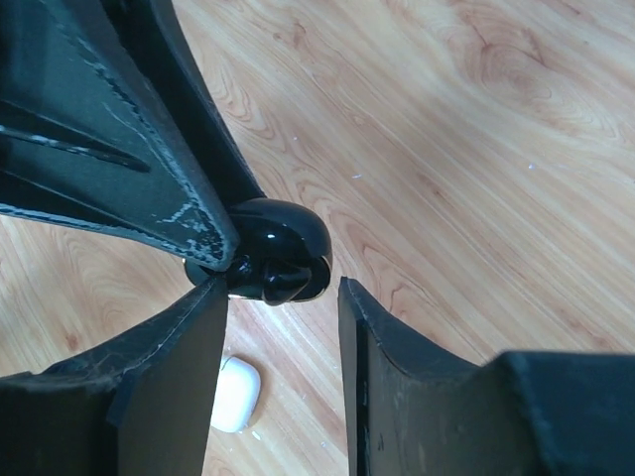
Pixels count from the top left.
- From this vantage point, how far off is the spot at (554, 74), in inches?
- roughly 12.6 inches
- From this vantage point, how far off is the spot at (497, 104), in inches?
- roughly 12.9 inches
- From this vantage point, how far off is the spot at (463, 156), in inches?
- roughly 12.9 inches
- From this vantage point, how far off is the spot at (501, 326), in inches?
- roughly 11.9 inches
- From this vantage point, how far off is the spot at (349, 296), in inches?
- roughly 4.7 inches
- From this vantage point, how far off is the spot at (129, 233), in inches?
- roughly 4.7 inches
